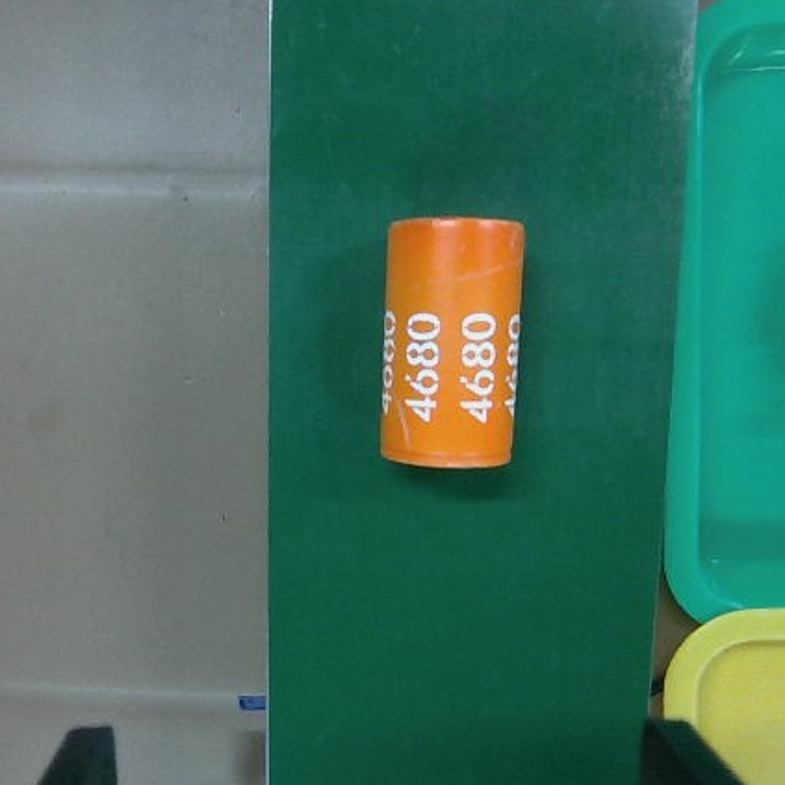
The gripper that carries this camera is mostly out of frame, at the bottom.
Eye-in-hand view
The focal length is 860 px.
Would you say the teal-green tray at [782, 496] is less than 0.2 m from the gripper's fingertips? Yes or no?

No

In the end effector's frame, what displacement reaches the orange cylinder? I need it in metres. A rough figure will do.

right: 0.03, up: 0.09, forward: 0.13

